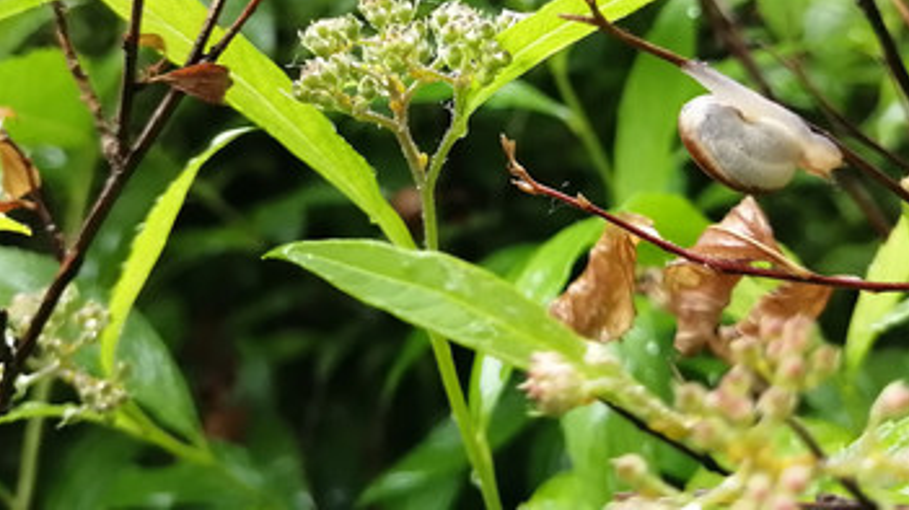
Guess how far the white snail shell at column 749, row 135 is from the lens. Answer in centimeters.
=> About 18 centimeters.
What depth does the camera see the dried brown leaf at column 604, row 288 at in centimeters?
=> About 20 centimeters.
